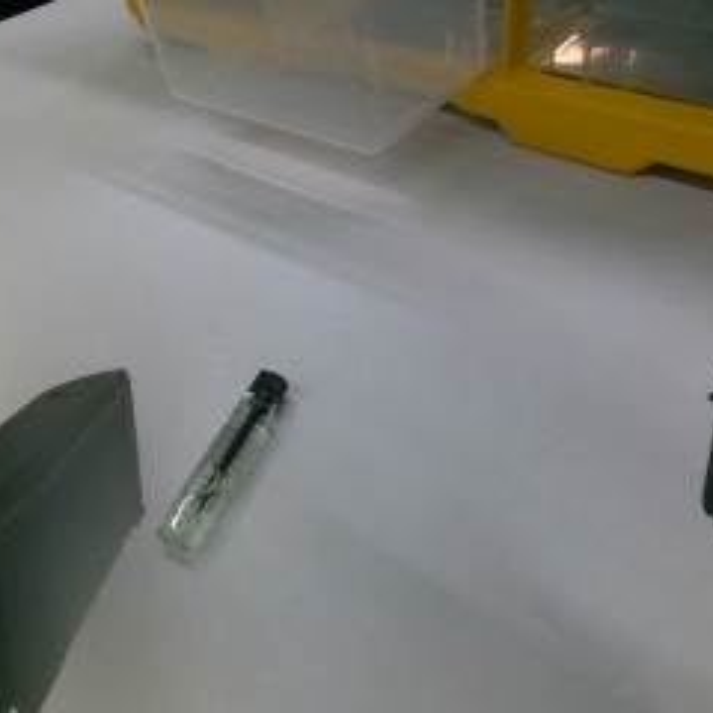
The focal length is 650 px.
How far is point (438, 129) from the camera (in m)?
0.277
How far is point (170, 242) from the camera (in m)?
0.241
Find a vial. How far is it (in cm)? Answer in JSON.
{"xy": [230, 458], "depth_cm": 16.3}
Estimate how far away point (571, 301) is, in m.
0.195
